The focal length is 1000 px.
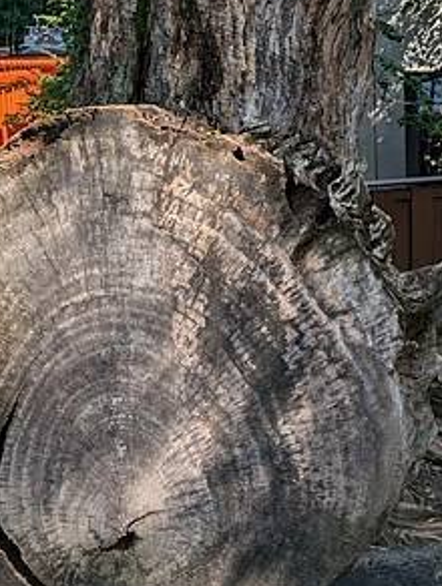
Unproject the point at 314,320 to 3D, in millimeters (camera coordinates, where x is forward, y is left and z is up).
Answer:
(1719, -158, -45)

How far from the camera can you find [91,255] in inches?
67.0

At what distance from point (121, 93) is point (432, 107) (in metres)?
12.2

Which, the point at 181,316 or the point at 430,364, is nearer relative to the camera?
the point at 181,316

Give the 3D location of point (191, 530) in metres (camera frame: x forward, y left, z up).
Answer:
(1.80, 0.05, -0.41)

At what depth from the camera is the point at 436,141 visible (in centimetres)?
1380

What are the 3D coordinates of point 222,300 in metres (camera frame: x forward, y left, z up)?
(1.72, 0.00, -0.01)

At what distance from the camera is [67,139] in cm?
169

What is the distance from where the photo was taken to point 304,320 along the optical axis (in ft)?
5.64

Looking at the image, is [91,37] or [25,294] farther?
[91,37]

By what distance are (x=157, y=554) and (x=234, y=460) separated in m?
0.22

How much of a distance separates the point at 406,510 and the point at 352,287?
2.20 metres

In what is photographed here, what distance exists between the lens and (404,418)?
6.01 feet

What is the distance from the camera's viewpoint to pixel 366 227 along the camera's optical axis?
198 centimetres

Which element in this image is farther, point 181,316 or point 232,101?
point 232,101

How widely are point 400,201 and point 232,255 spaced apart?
6197 mm

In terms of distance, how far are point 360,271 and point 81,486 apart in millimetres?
606

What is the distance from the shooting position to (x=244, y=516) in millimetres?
1788

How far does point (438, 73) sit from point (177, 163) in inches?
524

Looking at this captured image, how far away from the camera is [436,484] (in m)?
4.38

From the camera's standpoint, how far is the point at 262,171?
1711 millimetres
